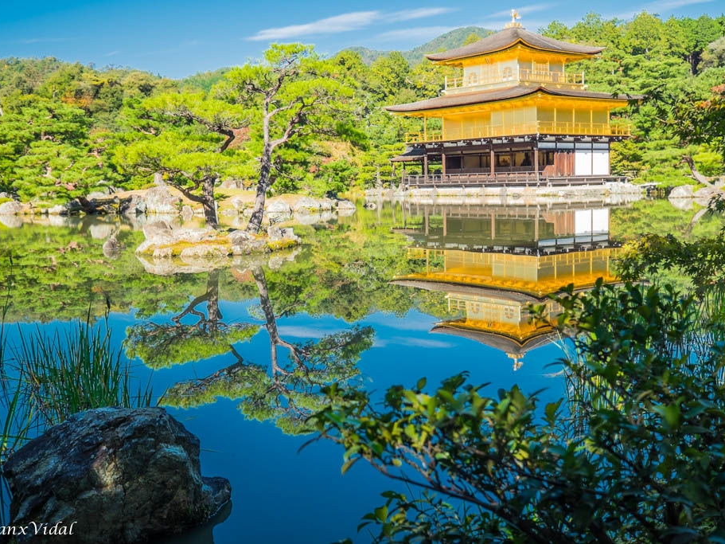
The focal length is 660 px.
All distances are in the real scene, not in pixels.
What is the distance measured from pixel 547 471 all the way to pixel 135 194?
103 ft

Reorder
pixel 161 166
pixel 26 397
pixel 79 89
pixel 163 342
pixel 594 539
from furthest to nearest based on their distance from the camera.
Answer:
pixel 79 89 → pixel 161 166 → pixel 163 342 → pixel 26 397 → pixel 594 539

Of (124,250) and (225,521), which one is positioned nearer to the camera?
(225,521)

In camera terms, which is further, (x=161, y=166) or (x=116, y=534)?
(x=161, y=166)

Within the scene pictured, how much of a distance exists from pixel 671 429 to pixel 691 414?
156 mm

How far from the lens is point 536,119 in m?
28.2

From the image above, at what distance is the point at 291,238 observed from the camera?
15.6 metres

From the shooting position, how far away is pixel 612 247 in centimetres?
1293

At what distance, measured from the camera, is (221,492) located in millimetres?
3728

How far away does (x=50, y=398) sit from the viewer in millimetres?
4674

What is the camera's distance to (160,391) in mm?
5547

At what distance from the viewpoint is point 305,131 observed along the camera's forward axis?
618 inches

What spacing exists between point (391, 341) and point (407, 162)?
29150 millimetres

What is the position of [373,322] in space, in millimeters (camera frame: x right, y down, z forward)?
(138, 614, 8116)

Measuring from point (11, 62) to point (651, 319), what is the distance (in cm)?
9054

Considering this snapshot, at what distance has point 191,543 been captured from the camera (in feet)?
11.0

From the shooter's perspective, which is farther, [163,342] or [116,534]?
[163,342]

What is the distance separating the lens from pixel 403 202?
2965 centimetres

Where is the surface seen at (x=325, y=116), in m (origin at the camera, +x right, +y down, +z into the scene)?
(-0.84, -3.50, 14.95)

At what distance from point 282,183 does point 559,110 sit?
16859 mm

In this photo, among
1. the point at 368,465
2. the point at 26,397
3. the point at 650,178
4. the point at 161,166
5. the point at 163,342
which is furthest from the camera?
the point at 650,178

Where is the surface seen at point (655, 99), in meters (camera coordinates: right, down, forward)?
(2.18, -1.28, 4.91)

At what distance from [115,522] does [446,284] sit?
7.36m
